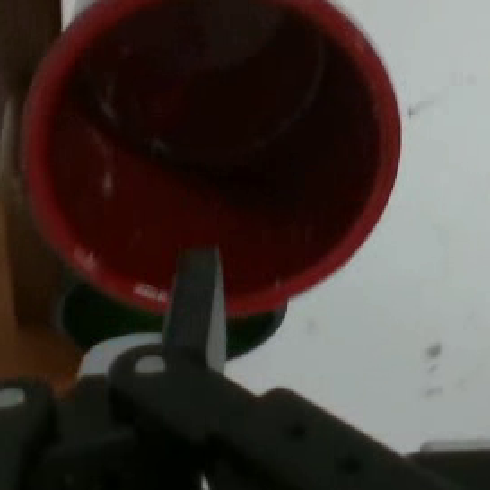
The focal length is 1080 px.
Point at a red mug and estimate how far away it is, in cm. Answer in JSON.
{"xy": [210, 106], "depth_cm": 37.9}
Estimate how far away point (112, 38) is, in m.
0.353
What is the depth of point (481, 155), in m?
0.592
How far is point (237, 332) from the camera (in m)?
0.432
